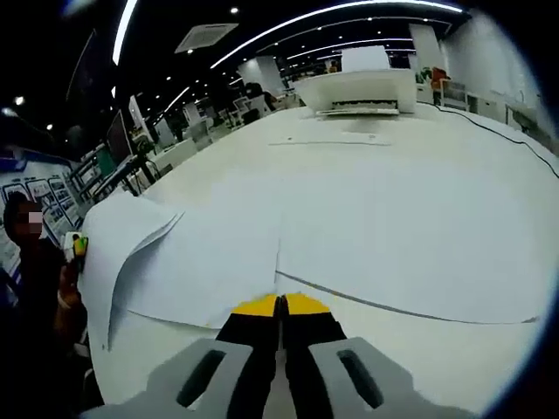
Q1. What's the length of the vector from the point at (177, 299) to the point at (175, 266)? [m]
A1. 0.052 meters

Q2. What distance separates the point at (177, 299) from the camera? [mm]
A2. 148 millimeters

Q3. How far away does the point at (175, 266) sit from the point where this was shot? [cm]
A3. 18.8 centimeters

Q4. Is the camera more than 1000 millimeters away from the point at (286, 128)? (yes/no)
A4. no

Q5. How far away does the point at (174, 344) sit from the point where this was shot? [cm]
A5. 10.8 centimeters

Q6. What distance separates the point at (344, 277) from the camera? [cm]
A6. 12.3 centimeters

